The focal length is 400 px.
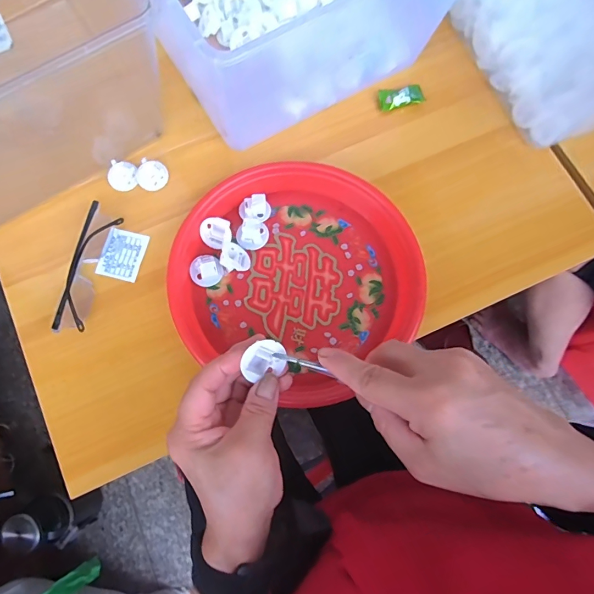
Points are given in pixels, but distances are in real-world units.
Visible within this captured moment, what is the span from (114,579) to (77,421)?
59.8cm

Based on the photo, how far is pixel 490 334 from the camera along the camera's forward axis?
934 millimetres

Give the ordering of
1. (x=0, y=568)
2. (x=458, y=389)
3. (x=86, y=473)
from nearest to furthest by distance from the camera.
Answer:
(x=458, y=389) < (x=86, y=473) < (x=0, y=568)

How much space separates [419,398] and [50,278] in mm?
376

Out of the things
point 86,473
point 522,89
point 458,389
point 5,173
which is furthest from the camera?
point 522,89

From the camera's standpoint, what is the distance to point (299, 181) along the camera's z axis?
42.1 centimetres

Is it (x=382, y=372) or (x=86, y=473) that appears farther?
(x=86, y=473)

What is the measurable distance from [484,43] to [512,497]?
472 millimetres

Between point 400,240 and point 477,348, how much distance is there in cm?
63.3

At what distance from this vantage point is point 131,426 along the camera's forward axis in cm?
35.5

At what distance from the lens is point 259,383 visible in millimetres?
271

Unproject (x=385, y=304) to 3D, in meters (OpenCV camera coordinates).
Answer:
(0.083, 0.010, 0.407)

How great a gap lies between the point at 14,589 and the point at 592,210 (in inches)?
33.01

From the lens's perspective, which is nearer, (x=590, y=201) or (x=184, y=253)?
(x=184, y=253)

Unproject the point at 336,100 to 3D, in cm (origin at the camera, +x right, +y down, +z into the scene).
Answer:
(3.7, -21.4, 46.4)

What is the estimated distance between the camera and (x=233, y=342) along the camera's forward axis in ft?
1.24

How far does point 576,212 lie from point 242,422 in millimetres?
443

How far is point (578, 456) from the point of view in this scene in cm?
22.2

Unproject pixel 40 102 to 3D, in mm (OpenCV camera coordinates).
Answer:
(-269, -200, 399)

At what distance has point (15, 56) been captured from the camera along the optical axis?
449mm

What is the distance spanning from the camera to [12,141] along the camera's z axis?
39.2 centimetres

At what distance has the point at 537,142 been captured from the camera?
48.0 cm

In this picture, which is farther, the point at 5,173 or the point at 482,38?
the point at 482,38
